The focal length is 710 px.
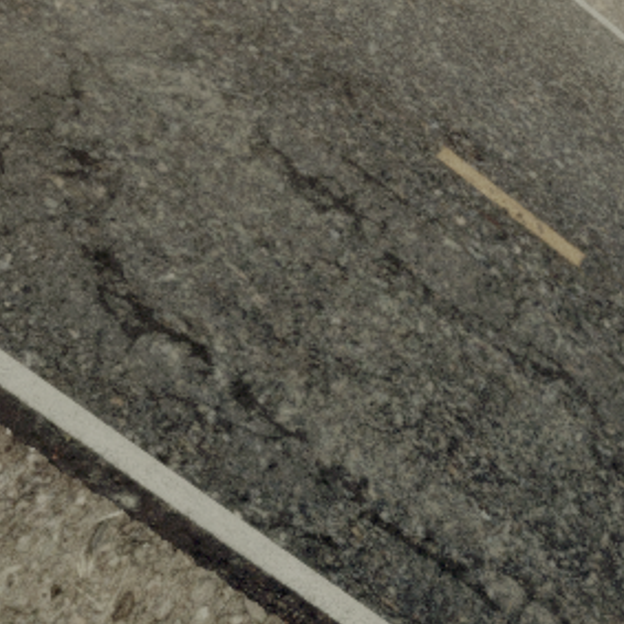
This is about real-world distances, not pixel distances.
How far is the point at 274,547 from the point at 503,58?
17.5 feet

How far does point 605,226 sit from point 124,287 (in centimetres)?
434

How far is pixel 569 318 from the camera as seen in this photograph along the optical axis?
587 centimetres

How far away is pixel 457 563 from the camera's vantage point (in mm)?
4826

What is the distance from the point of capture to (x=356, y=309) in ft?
17.9

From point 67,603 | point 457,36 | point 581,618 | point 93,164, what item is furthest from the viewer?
point 457,36

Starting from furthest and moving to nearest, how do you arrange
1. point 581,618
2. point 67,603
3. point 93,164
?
point 93,164
point 581,618
point 67,603

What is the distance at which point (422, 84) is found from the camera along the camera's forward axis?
261 inches

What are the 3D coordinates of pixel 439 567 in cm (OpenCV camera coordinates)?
(91, 177, 479)

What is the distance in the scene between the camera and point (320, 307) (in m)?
5.39

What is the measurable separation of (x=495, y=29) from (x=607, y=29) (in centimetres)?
181

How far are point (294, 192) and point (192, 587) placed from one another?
295 cm

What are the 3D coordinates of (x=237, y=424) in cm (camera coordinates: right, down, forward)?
(-45, 75, 492)

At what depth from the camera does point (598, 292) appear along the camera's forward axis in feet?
19.9

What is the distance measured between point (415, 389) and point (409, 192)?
5.81ft

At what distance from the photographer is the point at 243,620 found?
14.9 feet

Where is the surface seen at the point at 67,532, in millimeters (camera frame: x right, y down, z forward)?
(-1395, 1317, 4600)

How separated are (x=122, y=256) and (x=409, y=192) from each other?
7.68 ft

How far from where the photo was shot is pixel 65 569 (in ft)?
14.8

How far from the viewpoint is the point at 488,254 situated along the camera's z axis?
595 centimetres

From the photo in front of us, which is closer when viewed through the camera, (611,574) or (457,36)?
(611,574)

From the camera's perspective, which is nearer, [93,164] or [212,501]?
[212,501]
